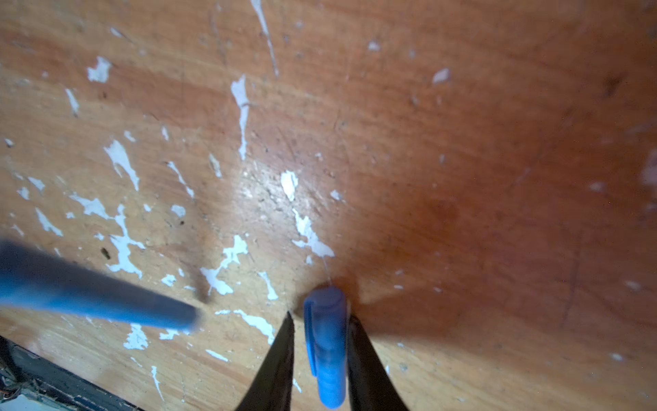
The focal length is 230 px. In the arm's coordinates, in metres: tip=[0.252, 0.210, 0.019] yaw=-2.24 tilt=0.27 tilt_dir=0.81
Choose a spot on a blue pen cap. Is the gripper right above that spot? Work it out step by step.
Blue pen cap: pixel (325, 304)
Going straight down, the gripper lands at: (318, 330)
Gap right in the image ≈ 0.003 m
Gap up in the image ≈ 0.017 m
Image right, in the arm's axes = (cos(yaw), sin(yaw)) = (cos(-2.24), sin(-2.24)) = (-0.620, -0.784)
Image up, in the arm's axes = (-sin(yaw), cos(yaw)) = (0.784, -0.620)
Move = gap right × image right + gap up × image up = 0.003 × (-0.620, -0.784) + 0.017 × (0.784, -0.620) = (0.011, -0.013) m
Target = tip + move = (0.252, 0.210) + (0.011, -0.013) = (0.263, 0.197) m
Distance to move = √(0.011² + (-0.013)²) = 0.017 m
Lined up (within 0.02 m)? 0.017 < 0.02, so yes
